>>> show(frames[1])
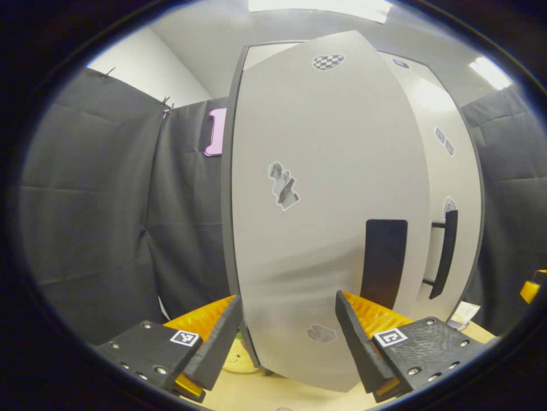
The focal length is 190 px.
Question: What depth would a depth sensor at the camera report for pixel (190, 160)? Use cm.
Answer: approximately 83.5 centimeters

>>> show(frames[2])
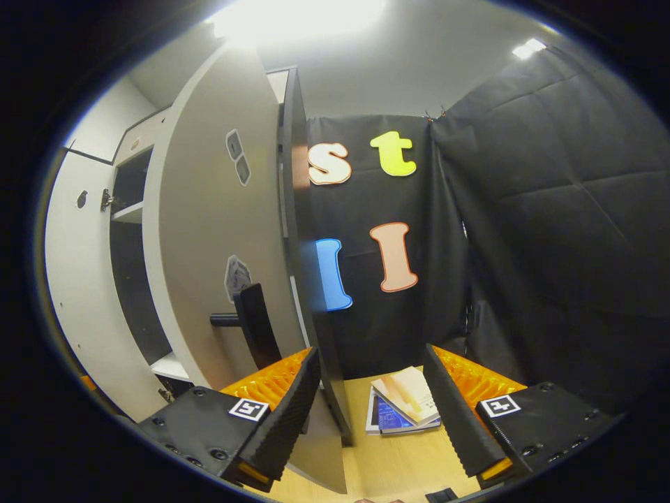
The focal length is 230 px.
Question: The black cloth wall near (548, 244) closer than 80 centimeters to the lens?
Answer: yes

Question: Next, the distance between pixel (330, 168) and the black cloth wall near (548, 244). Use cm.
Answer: approximately 85.0 centimeters

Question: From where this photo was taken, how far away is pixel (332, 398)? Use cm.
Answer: approximately 33.1 centimeters

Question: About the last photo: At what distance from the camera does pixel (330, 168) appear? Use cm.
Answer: approximately 86.5 centimeters

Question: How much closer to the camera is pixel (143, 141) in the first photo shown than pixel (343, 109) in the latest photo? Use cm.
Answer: 17.9 centimeters

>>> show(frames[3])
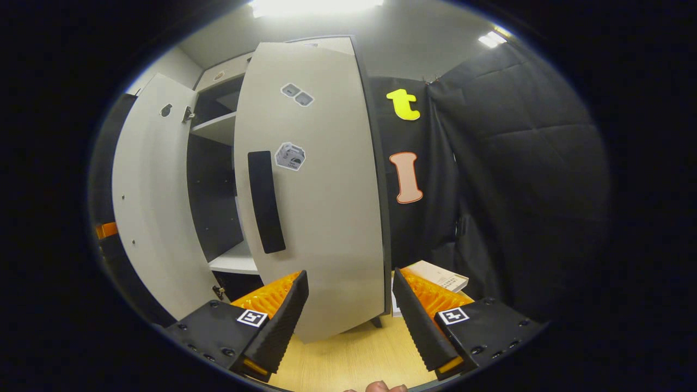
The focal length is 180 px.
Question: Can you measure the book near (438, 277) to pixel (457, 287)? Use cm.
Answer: approximately 9.7 centimeters

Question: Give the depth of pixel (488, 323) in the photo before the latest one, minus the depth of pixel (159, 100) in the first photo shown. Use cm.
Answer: -13.1 centimeters

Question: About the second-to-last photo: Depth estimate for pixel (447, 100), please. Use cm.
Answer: approximately 88.5 centimeters

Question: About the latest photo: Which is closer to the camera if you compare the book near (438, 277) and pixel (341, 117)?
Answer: pixel (341, 117)

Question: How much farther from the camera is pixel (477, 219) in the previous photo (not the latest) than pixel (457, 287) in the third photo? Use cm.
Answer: 31.2 centimeters

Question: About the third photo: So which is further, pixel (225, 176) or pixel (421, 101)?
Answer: pixel (421, 101)

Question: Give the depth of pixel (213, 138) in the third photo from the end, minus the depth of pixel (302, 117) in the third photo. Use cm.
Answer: 59.8 centimeters

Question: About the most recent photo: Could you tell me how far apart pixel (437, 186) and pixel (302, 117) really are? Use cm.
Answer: approximately 90.3 centimeters

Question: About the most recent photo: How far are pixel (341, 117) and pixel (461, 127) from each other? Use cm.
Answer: approximately 83.6 centimeters

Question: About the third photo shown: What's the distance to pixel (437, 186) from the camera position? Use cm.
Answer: approximately 92.8 centimeters

